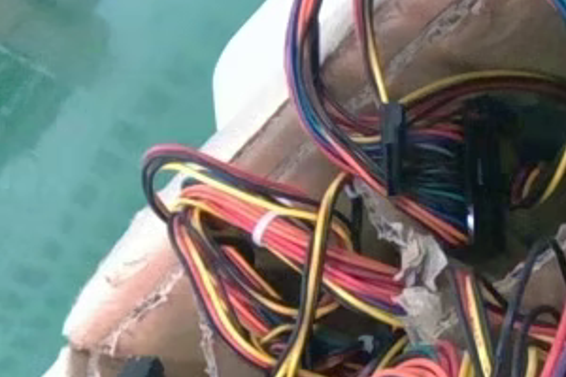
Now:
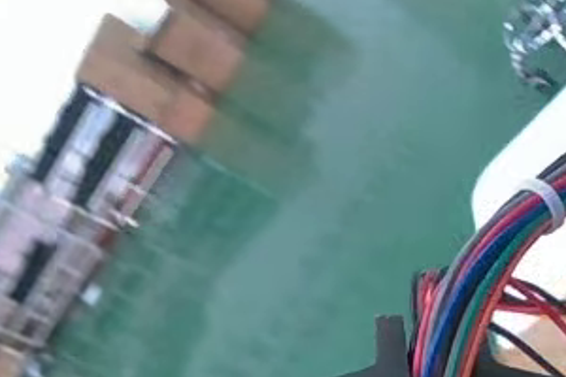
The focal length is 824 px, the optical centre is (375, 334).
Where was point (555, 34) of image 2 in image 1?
out of view
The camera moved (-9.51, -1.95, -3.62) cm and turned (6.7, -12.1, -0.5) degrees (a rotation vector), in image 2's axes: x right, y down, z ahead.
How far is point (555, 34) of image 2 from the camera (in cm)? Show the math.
Same point in image 1: out of view, so can't triangulate
Depth by eye ~ 203.1 cm
